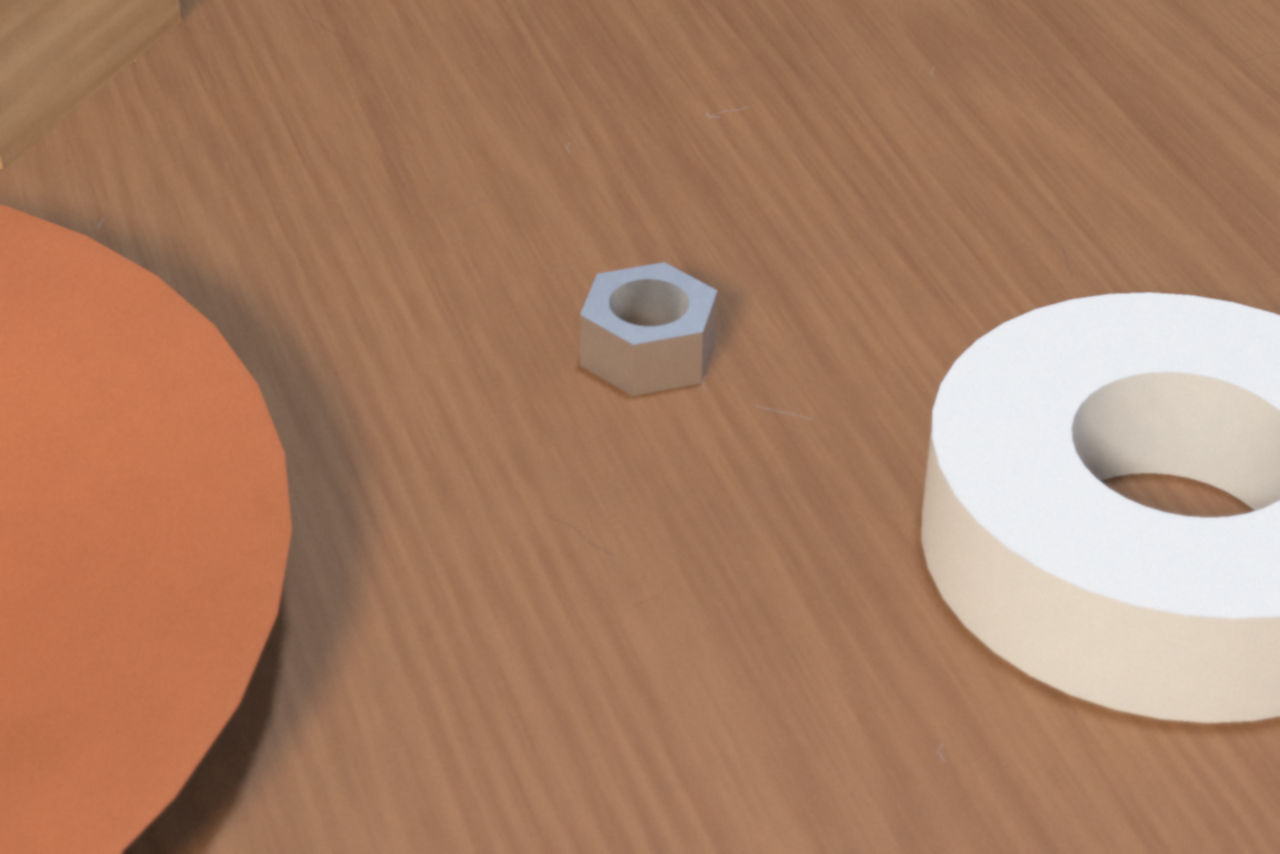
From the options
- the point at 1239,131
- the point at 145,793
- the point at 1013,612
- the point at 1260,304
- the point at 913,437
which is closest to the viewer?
the point at 145,793

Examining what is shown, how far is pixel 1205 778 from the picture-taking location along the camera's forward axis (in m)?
0.31

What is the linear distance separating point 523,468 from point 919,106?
0.12 m

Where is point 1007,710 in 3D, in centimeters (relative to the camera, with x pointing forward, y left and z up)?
(31.7, -4.9, -3.8)

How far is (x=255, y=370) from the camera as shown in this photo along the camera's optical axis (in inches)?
14.70

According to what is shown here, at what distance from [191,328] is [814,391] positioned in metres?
0.10

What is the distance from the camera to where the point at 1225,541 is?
31.5 centimetres

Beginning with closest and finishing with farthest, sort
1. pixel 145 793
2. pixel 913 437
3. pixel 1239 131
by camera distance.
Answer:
pixel 145 793 → pixel 913 437 → pixel 1239 131

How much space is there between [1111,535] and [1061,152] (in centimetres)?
12.6

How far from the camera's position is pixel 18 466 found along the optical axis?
0.34 metres

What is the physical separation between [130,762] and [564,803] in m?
0.06

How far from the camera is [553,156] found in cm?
42.2

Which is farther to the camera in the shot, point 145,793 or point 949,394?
point 949,394

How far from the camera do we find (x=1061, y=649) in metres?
0.32

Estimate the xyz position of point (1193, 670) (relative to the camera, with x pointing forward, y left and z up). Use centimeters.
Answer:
(31.0, -7.2, -3.2)

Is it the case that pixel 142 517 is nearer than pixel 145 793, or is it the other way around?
pixel 145 793

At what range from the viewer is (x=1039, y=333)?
35.1 centimetres

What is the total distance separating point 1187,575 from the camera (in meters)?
0.31

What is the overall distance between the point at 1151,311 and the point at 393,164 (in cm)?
13.8

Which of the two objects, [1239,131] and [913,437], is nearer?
[913,437]

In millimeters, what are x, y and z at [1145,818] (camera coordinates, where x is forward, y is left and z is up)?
(303, -64, -49)

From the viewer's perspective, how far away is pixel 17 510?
33.8 cm

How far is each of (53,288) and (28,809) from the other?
105 mm
